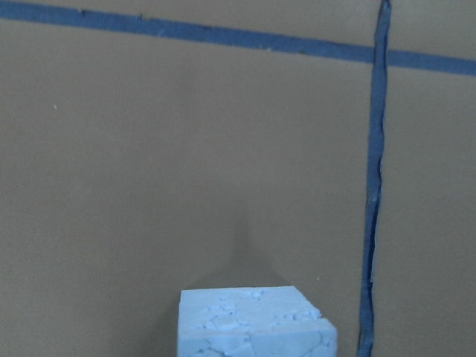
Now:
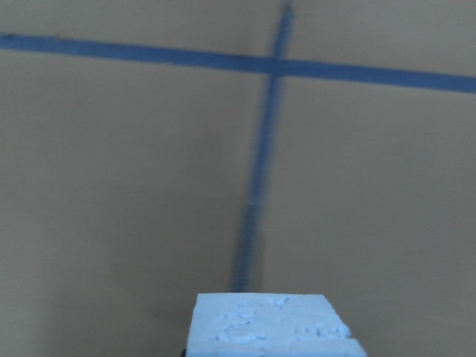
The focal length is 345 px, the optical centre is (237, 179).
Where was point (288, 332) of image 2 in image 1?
moved
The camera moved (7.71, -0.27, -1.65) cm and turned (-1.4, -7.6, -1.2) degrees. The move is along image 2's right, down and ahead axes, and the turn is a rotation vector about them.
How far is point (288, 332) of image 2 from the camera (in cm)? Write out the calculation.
Same point in image 1: it moved, so can't triangulate
Estimated depth ~ 11.4 cm
